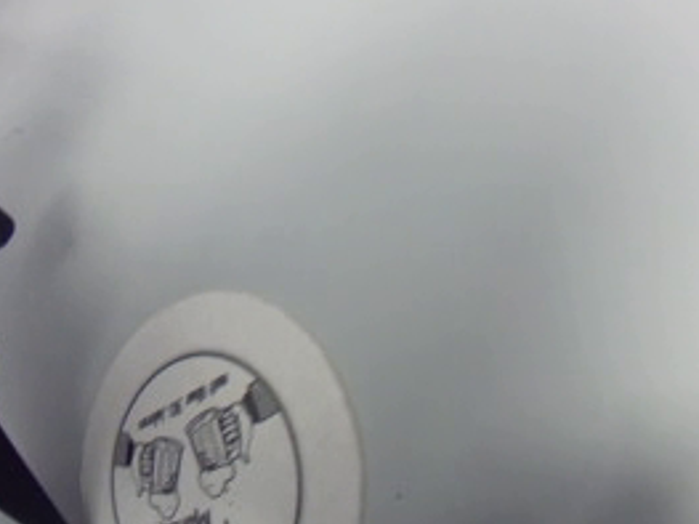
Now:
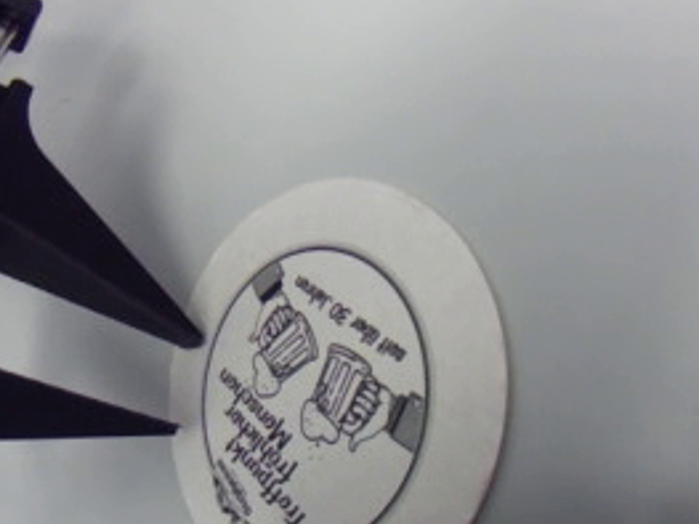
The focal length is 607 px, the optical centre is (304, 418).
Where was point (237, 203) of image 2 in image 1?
[178, 266]
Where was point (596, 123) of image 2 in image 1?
[508, 235]
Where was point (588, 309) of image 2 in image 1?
[481, 405]
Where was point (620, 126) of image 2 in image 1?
[529, 240]
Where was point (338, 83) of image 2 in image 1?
[280, 164]
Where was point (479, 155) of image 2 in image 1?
[400, 254]
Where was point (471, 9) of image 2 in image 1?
[409, 107]
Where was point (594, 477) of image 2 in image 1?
out of view
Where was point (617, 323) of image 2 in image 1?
[506, 419]
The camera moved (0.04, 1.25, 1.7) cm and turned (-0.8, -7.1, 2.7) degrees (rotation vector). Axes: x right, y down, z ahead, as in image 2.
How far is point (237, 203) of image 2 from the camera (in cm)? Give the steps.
Same point in image 1: (178, 266)
Lens distortion: too large to triangulate
Estimated depth ≈ 15.6 cm
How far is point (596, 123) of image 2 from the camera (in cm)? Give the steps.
Same point in image 1: (508, 235)
Lens distortion: too large to triangulate
Estimated depth ≈ 9.2 cm
